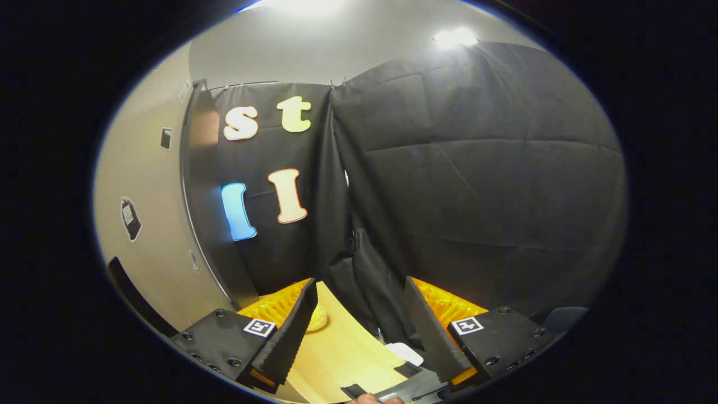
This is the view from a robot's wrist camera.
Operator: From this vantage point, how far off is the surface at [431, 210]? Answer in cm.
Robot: Its depth is about 59.7 cm.
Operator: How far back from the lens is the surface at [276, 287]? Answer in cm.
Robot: Estimated at 81.2 cm.
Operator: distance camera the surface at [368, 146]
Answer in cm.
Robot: Maybe 75.8 cm.
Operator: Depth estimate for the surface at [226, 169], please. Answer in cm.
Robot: 63.6 cm or so.
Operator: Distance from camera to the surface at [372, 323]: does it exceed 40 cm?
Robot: yes
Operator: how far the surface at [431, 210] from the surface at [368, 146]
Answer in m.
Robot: My estimate is 0.414 m.
